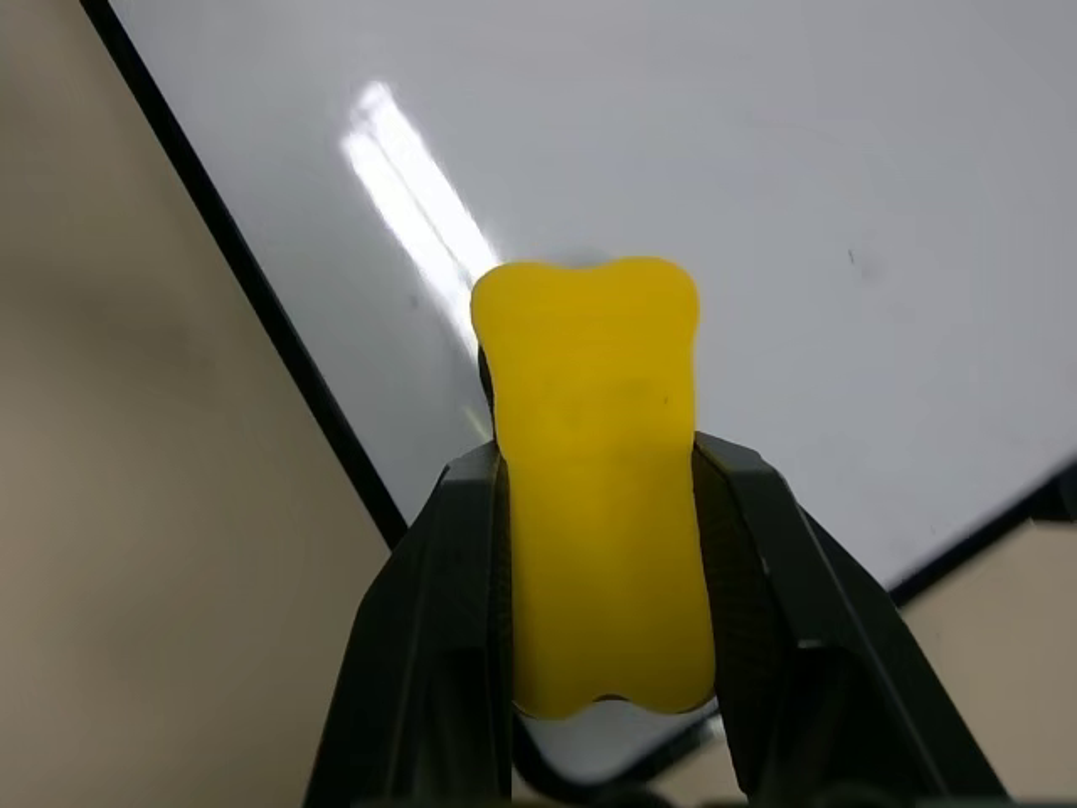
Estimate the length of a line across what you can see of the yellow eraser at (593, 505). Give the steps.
True size ~ 6.1 cm
Edges: (583, 268), (602, 699)
Apparent size = sqrt((602 - 583)**2 + (699 - 268)**2) = 431 px
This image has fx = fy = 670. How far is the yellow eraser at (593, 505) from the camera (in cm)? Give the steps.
Depth = focal length * true size / apparent size = 670 * 6.1 / 431 = 9.5 cm
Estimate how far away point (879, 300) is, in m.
0.126
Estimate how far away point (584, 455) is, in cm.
9.2
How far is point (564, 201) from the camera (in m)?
0.128
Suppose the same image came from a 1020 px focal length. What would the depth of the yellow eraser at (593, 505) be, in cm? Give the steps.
Depth = focal length * true size / apparent size = 1020 * 6.1 / 431 = 14.4 cm
